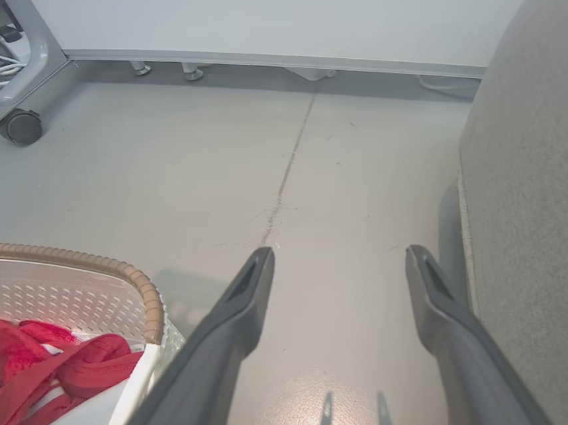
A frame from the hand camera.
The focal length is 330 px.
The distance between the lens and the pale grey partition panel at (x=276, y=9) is 50 cm.
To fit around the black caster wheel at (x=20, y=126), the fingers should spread 6 cm.
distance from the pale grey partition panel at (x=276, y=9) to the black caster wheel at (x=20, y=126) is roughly 46 cm
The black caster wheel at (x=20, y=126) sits 52 cm from the camera.
